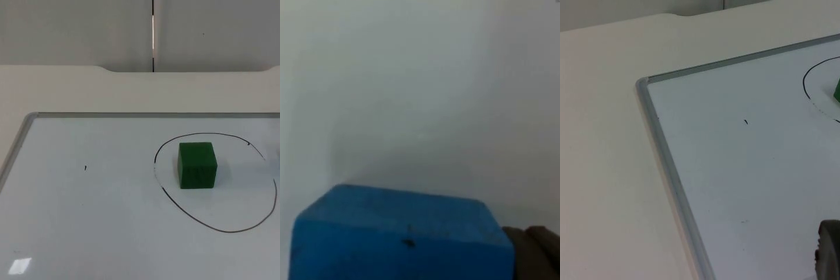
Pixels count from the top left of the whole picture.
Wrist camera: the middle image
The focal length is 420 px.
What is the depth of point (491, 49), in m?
0.140
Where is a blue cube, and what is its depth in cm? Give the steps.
Pixel: (399, 246)
Edges: (291, 241), (509, 241)
Span in pixels = 509 - 291 = 218 px
Real span ≈ 5.1 cm
Distance from the camera = focal length · real span / span in pixels = 420 · 5.1 / 218 = 9.8 cm
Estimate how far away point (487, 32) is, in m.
0.140
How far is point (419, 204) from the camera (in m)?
0.128
